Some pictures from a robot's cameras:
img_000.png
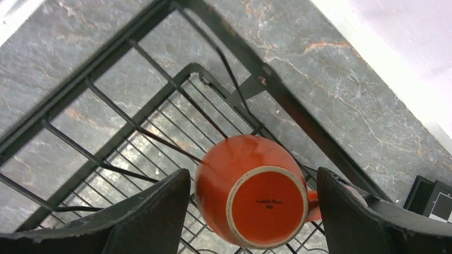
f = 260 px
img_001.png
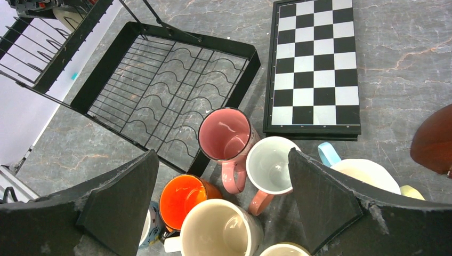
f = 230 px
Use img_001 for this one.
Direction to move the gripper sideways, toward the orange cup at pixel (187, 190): left.
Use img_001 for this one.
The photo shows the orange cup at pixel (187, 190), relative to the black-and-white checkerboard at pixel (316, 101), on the left.
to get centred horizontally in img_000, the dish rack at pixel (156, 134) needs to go right.
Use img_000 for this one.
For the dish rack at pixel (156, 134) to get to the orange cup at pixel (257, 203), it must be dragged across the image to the right.
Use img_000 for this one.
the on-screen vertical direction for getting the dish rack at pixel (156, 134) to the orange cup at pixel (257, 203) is down
